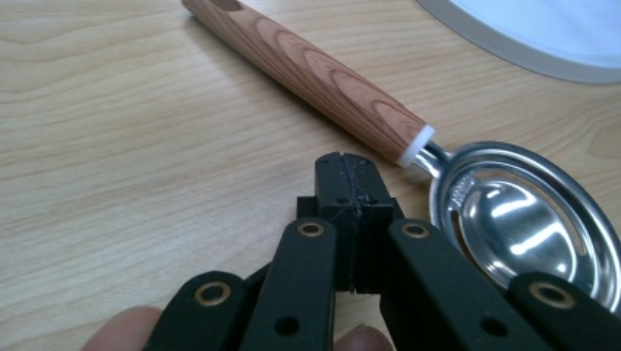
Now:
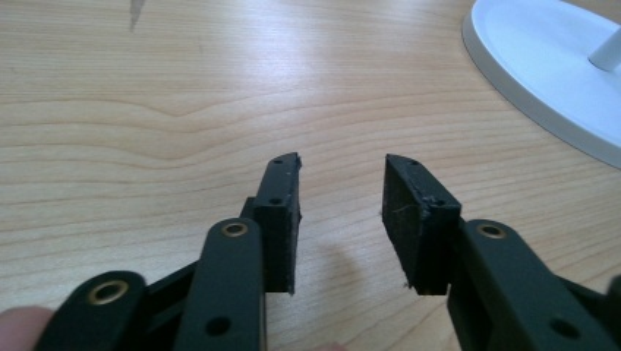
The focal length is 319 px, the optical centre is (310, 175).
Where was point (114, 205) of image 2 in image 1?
out of view
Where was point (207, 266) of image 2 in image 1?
on the gripper
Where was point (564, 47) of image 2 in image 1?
out of view
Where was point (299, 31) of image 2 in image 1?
out of view
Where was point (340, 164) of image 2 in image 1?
[228, 84]
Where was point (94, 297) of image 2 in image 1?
on the gripper
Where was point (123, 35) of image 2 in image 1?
out of view
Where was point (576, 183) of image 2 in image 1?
[488, 88]
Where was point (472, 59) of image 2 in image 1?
out of view
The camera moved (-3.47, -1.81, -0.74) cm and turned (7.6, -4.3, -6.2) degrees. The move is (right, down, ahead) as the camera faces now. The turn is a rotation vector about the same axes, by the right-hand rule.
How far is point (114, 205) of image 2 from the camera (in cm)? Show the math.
Match in image 1: out of view, so can't triangulate
Depth by eye: about 11.6 cm
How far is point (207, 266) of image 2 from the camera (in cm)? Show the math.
Match in image 1: it moves with the camera, so can't triangulate
Depth by eye: about 6.0 cm
